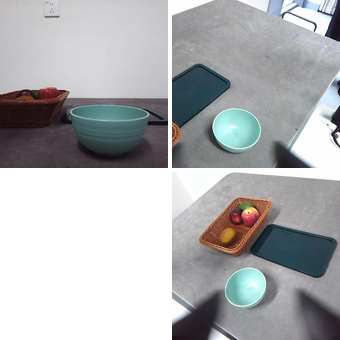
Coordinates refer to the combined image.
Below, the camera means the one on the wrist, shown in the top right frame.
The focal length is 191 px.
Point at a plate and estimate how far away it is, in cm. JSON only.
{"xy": [185, 93], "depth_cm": 60.5}
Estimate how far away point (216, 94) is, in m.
0.613
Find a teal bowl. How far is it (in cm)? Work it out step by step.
Position in the image: (236, 130)
Edges: (224, 110), (248, 149)
Size in the image = sqrt((248 - 224)^2 + (149 - 110)^2) = 46 px
Real size ≈ 11.7 cm
Distance from the camera = focal length * real size / size in the image = 191 * 11.7 / 46 = 48.6 cm
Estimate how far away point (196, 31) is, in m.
0.877
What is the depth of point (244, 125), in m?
0.517
